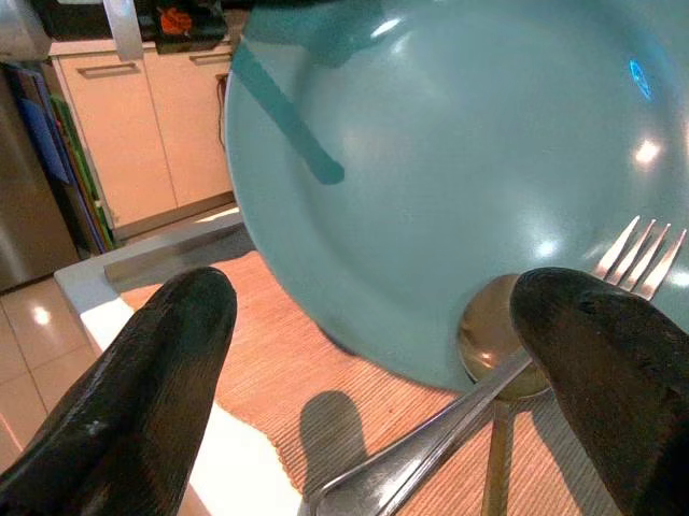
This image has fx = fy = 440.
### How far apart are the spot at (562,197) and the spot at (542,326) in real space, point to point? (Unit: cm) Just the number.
10.6

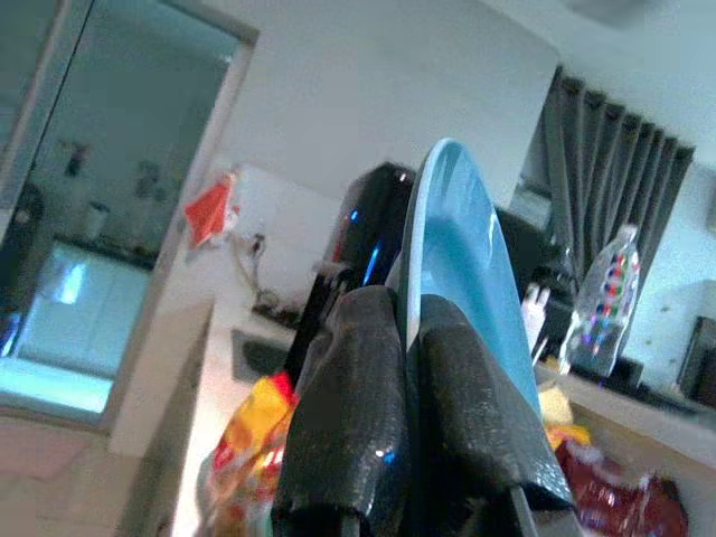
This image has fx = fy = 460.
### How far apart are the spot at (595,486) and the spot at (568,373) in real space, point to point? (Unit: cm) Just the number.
25.9

